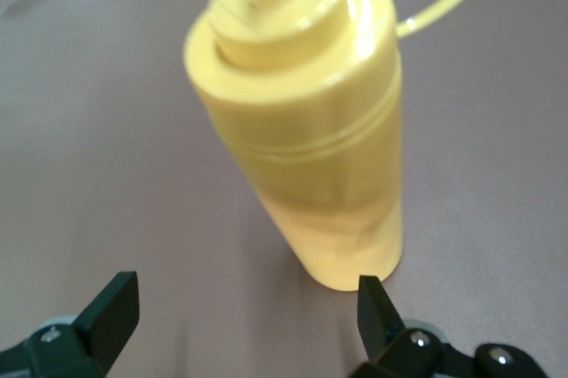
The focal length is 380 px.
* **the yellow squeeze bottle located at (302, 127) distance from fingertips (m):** 0.10
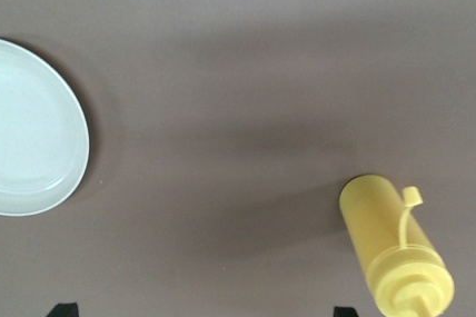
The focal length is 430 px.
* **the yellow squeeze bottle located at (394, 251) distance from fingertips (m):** 0.23
